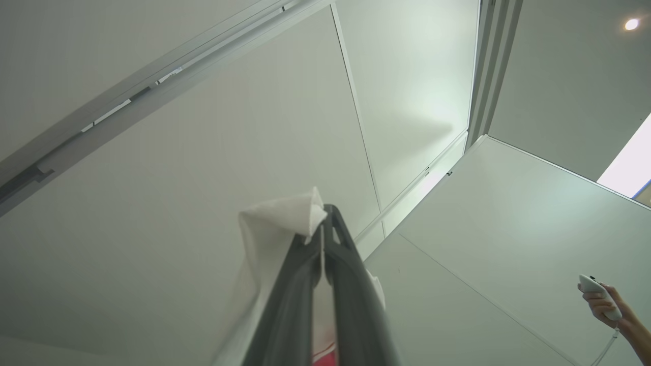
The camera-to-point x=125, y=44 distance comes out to 0.42 meters.
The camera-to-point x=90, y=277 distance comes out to 0.56 meters.
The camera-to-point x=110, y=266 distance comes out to 0.58 meters.
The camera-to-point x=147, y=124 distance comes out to 0.51 meters.
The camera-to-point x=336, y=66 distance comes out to 0.73 meters.
